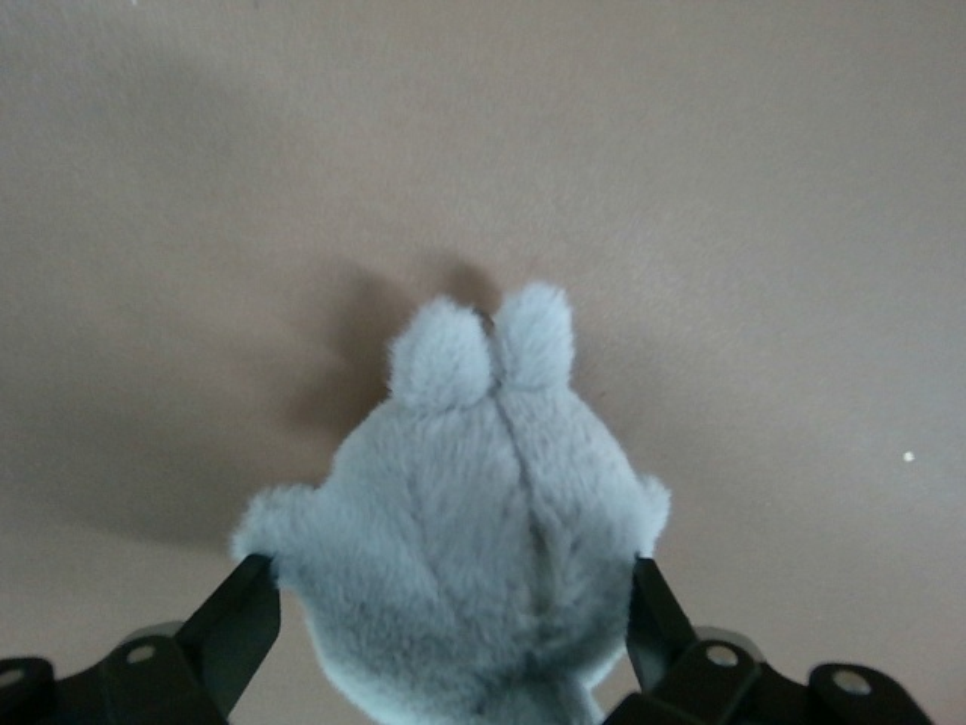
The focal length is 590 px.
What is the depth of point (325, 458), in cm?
16.6
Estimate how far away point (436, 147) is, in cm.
15.0
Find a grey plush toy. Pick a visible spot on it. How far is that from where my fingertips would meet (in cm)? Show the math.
Where the fingertips would meet: pixel (451, 590), depth ≈ 16.4 cm
Grey plush toy: pixel (458, 562), depth ≈ 12.9 cm
Forward = object depth − fingertip depth = 12.9 − 16.4 = -3.5 cm
Right of the fingertips ≈ 0.4 cm
Down from the fingertips ≈ -2.0 cm
Distance = √(forward² + right² + down²) = √((-3.5)² + 0.4² + (-2.0)²) = 4.1 cm
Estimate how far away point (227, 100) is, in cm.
13.6
